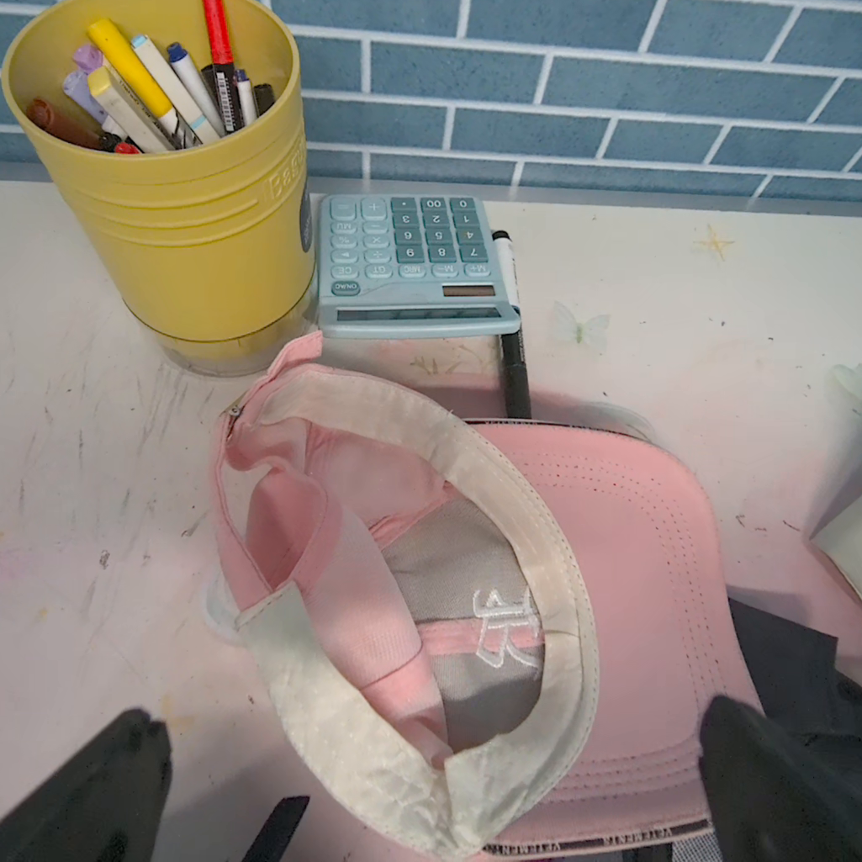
Say whether the arm needs to shift left or right to align with the pale-blue calculator. Answer: left
How far ahead of the fingertips, along the approach axis, is the pale-blue calculator (cm)? Answer: 29.7
